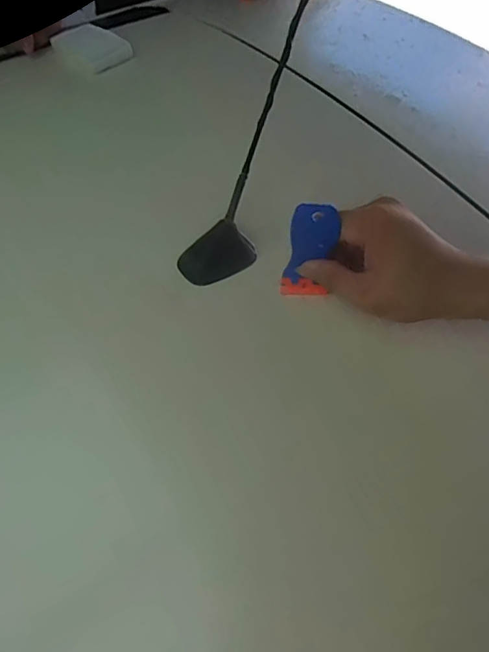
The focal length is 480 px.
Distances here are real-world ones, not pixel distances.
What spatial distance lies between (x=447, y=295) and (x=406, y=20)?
1.775ft

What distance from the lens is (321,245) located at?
1.186 ft

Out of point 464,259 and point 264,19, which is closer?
point 464,259

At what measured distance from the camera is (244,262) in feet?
1.393

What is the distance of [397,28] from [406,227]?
0.480 m

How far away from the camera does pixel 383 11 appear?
69.5 centimetres

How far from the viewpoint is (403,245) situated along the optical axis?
0.337 metres

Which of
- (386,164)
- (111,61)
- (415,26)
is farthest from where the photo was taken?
(415,26)

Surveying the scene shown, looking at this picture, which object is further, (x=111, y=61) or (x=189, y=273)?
(x=111, y=61)

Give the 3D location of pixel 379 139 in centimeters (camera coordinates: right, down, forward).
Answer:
(14.4, -19.9, 51.1)

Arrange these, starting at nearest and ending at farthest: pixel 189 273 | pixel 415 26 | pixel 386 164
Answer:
pixel 189 273
pixel 386 164
pixel 415 26

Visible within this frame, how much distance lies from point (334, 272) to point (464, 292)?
9.2 cm

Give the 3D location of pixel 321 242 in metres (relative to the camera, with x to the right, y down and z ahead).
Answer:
(0.058, -0.063, 0.360)

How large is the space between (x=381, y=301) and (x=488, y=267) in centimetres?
7.4

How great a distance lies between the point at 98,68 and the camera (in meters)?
0.585

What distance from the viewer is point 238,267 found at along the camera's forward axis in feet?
1.392

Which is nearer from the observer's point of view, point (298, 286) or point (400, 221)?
point (400, 221)

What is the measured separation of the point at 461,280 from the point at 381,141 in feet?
0.799

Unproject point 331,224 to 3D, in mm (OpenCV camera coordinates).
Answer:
(63, -74, 346)

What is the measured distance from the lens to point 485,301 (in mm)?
327

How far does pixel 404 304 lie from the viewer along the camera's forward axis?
0.346 metres

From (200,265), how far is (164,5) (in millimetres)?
528

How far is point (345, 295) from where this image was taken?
14.34 inches
